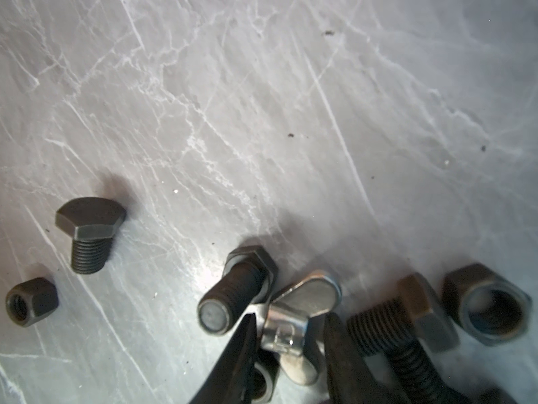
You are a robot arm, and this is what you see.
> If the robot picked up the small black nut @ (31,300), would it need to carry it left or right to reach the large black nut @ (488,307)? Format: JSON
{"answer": "right"}
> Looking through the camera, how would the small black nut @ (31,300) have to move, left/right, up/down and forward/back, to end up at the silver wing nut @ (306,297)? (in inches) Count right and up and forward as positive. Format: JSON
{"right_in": 5.8, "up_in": 0.6, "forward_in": -1.3}
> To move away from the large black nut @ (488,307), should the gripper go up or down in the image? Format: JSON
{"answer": "down"}
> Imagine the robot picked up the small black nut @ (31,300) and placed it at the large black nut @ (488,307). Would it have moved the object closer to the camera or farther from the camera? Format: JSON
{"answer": "closer"}
